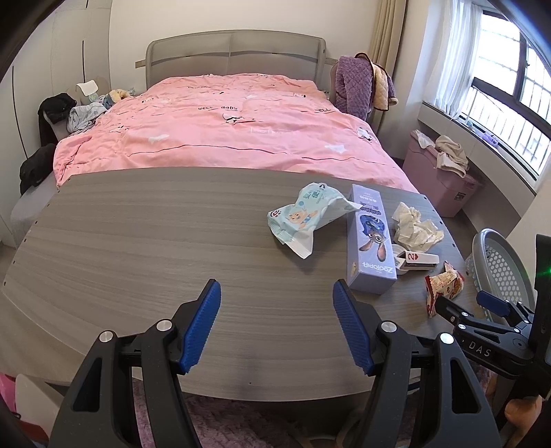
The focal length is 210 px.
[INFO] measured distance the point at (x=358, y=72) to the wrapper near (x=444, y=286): 1.51 m.
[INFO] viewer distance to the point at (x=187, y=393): 0.12 m.
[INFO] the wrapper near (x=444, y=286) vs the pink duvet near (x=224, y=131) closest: The wrapper.
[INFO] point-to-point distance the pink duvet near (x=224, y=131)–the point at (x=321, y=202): 0.54 m.
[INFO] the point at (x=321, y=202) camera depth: 0.22 m.
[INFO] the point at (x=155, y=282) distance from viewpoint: 0.18 m.
